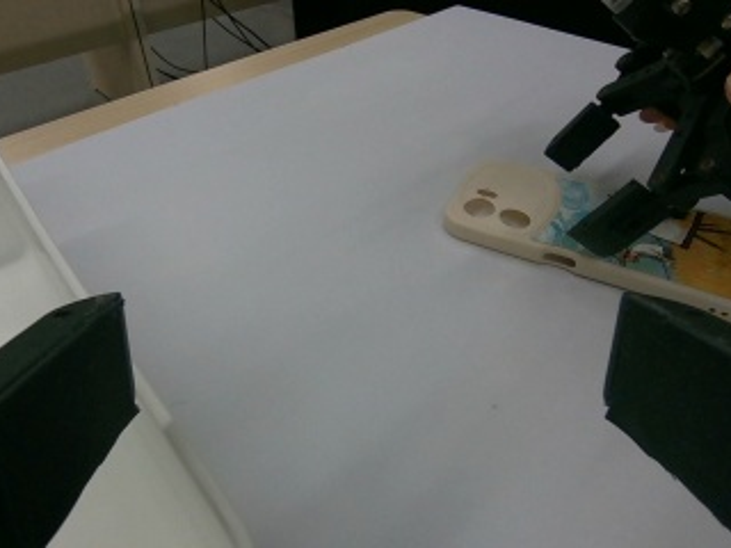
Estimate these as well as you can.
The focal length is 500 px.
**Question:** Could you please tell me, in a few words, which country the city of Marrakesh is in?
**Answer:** It is in Morocco.

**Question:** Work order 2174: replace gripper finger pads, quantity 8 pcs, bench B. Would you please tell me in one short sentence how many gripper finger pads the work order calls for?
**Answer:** The work order calls for 8 pcs of gripper finger pads.

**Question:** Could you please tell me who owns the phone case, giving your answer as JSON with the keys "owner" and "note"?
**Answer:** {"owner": null, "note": "The photo does not show who owns the phone case."}

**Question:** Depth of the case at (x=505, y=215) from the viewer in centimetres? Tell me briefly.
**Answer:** In this image, the depth of the case at (x=505, y=215) is roughly 30.8 centimeters.

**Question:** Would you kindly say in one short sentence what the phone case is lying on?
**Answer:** The phone case is lying on a white tabletop surface.

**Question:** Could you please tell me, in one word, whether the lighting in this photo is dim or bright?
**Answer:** Dim

